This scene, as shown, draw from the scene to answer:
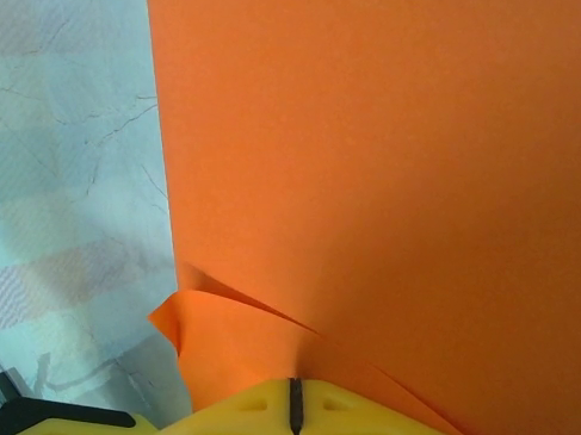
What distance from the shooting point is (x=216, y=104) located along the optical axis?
9.0cm

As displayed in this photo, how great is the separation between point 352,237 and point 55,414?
0.123 metres

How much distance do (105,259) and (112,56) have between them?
0.230 ft

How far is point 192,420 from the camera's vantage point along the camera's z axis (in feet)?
0.236

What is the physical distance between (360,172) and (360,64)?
0.015 m

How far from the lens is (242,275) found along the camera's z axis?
9.6 centimetres

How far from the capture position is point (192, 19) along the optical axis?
0.290 ft

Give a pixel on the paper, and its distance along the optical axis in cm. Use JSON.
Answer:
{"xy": [415, 156], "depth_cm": 6.2}

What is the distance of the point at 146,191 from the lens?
0.122m

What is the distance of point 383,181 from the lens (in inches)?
2.63

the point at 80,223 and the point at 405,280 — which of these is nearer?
the point at 405,280

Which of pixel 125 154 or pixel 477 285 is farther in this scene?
pixel 125 154

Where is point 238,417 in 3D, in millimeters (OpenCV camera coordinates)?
(-8, 32, 73)

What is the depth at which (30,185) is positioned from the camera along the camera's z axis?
0.199 m

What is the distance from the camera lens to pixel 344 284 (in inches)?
3.04

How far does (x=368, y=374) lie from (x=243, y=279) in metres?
0.032

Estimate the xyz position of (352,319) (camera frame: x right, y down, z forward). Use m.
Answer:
(0.010, 0.017, 0.078)

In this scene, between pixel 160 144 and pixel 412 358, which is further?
pixel 160 144
